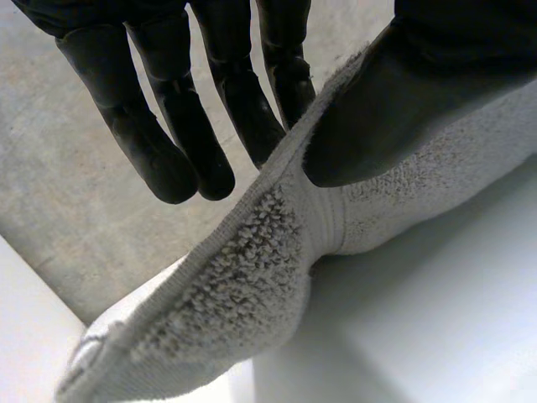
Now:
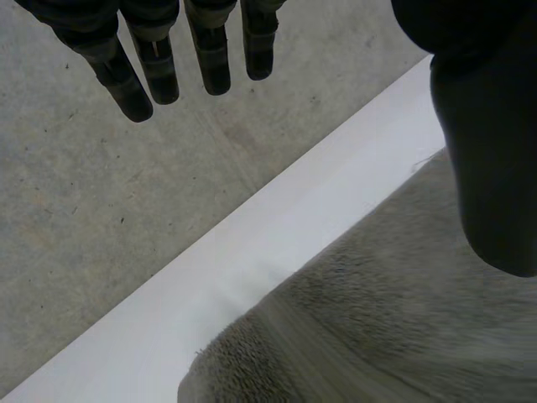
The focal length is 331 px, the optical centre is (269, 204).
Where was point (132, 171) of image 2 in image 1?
[225, 136]
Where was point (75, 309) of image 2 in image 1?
[178, 238]
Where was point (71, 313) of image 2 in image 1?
[175, 241]
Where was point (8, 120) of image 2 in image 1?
[143, 93]
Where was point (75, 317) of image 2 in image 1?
[177, 244]
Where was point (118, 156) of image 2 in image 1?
[216, 123]
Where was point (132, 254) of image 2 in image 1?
[220, 202]
